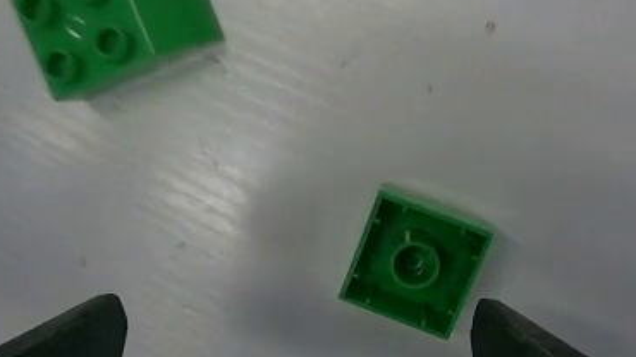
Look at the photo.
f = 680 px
nearest to gripper (the sloped green brick at [114, 14] | the upside-down green brick at [416, 261]):
the upside-down green brick
